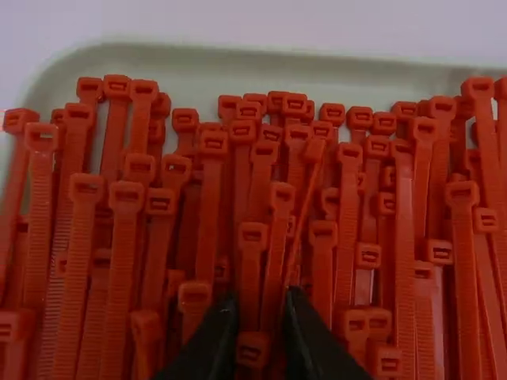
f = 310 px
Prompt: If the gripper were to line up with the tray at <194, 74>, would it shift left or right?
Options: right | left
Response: left

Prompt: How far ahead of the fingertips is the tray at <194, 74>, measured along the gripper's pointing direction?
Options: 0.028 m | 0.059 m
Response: 0.059 m

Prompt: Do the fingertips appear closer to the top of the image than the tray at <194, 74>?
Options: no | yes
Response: no

